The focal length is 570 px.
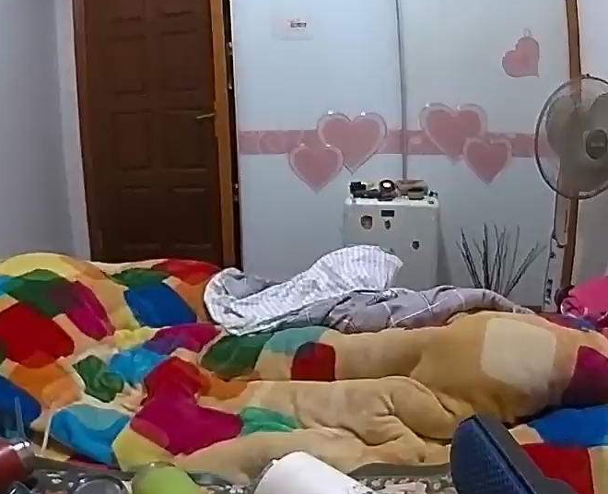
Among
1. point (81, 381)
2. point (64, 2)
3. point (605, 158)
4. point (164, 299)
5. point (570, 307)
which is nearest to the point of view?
point (81, 381)

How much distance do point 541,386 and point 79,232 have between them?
280.4 cm

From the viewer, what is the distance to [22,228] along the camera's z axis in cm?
247.7

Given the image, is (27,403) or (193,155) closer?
(27,403)

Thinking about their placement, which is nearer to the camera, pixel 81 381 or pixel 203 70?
pixel 81 381

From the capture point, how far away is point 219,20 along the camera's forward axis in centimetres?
218.2

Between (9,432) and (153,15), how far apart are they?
2.530 meters

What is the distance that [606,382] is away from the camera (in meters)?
0.810

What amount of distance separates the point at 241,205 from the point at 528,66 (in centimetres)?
136.6

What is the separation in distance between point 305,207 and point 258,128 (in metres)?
0.381

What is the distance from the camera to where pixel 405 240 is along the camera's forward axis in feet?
6.666

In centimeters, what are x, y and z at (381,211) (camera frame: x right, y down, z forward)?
(27.8, -12.6, 202.1)

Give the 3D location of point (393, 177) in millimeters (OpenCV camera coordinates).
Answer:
(373, -284, 2327)

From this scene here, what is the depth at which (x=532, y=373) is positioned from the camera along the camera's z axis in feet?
2.652

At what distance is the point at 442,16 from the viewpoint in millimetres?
2163

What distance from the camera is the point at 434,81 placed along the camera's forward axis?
2.231 meters

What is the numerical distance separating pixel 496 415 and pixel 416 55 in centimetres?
174.2

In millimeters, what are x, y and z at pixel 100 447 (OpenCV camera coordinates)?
(-293, 298, 768)

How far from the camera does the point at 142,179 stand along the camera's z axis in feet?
9.793

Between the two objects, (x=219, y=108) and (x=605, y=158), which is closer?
(x=605, y=158)

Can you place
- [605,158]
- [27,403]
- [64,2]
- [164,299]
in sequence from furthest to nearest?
1. [64,2]
2. [605,158]
3. [164,299]
4. [27,403]

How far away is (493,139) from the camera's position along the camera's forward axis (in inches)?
89.07

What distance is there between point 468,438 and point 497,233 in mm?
2360
